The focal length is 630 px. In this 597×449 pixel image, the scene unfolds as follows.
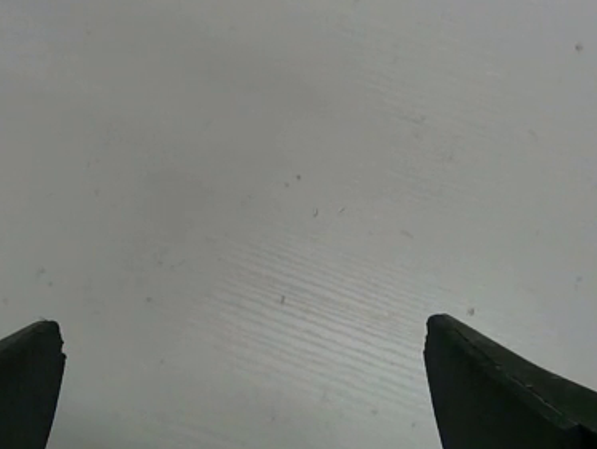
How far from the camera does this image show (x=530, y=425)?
3.56 inches

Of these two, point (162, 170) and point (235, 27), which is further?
point (235, 27)

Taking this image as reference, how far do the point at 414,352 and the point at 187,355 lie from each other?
10.2cm

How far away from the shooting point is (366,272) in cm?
29.5

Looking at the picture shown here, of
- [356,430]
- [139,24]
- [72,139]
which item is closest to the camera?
[356,430]

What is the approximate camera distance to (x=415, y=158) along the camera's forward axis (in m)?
0.31

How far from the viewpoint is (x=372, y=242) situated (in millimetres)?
300

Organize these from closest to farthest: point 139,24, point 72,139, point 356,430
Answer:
1. point 356,430
2. point 72,139
3. point 139,24

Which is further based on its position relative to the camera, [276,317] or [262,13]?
[262,13]

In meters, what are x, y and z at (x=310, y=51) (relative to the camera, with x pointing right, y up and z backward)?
(0.006, 0.087, -0.324)

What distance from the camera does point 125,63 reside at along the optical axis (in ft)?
1.02

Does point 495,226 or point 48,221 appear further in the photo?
point 495,226

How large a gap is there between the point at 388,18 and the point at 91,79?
0.507 ft

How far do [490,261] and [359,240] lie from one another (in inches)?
2.48

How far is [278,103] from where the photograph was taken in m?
0.31

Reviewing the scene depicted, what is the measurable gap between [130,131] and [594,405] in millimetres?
254

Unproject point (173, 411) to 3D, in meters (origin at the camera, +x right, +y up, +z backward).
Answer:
(-0.055, -0.081, -0.270)

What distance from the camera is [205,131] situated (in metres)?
0.31

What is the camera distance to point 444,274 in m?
0.30

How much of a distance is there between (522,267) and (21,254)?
0.767 ft

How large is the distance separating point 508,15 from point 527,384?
28.6cm

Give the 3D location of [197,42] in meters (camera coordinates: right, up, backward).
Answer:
(-0.051, 0.091, -0.319)

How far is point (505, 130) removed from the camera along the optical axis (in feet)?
1.06
